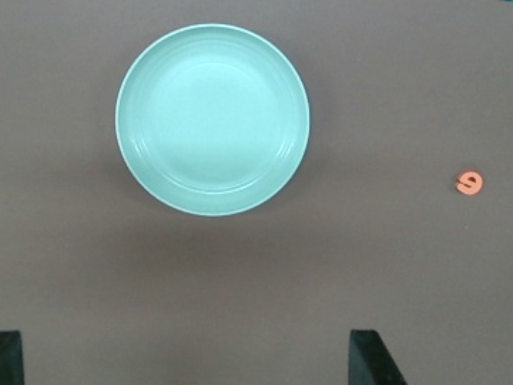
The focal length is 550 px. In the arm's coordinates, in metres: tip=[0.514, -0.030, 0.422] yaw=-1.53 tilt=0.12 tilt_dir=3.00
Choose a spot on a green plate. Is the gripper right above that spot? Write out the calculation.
Green plate: at (213, 109)
Spot straight below the gripper: (221, 108)
Offset right in the picture ≈ -0.009 m
Offset up in the picture ≈ 0.000 m
Picture right, in the arm's axes = (cos(yaw), sin(yaw)) = (cos(-1.53), sin(-1.53)) = (0.041, -0.999)
Picture up, in the arm's axes = (-sin(yaw), cos(yaw)) = (0.999, 0.041)
Move = offset right * picture right + offset up * picture up = -0.009 * (0.041, -0.999) + 0.000 * (0.999, 0.041) = (0.000, 0.009) m
New position = tip + move = (0.514, -0.030) + (0.000, 0.009) = (0.514, -0.021) m
Distance to move = sqrt(0.000^2 + 0.009^2) = 0.009 m
Lined up (within 0.02 m)? 0.009 < 0.02, so yes
